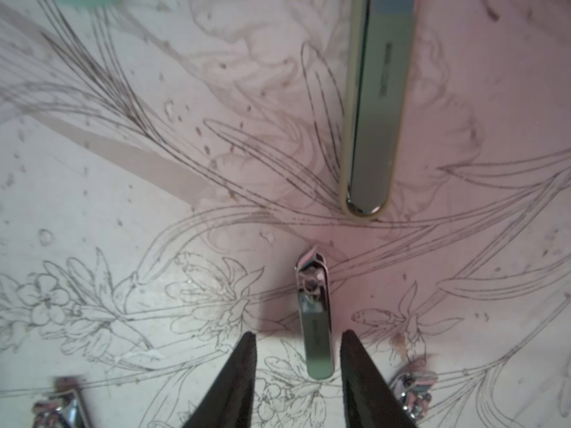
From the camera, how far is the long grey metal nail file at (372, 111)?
3 in.
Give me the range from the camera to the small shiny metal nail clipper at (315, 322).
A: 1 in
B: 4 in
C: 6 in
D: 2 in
B
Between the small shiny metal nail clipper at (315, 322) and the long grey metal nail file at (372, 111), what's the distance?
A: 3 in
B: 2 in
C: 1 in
A
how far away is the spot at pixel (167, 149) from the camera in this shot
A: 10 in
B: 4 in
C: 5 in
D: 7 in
B
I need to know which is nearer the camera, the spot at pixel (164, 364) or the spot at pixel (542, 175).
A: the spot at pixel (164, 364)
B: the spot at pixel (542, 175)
B
